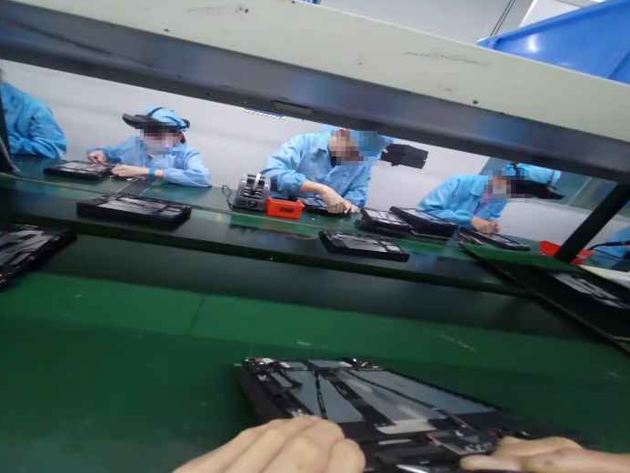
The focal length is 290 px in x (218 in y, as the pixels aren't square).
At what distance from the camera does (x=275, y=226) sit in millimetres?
1028

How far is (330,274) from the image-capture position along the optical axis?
128.9 centimetres

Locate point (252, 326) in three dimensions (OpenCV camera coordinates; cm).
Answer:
(-9.3, 17.5, 42.2)

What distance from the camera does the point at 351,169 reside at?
1455mm

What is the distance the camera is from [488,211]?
167.8cm

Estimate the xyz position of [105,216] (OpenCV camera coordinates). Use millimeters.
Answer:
(-527, -67, 674)

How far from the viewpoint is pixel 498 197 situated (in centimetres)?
168.6

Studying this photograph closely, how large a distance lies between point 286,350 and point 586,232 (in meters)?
1.416

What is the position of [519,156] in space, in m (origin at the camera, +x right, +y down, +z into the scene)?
(0.614, -0.321, 0.938)

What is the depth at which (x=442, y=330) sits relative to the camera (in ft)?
1.809

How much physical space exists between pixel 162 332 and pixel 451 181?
1.546 m

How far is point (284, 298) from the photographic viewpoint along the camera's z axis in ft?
4.119

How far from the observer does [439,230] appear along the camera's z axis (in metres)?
1.211

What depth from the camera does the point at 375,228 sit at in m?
1.062
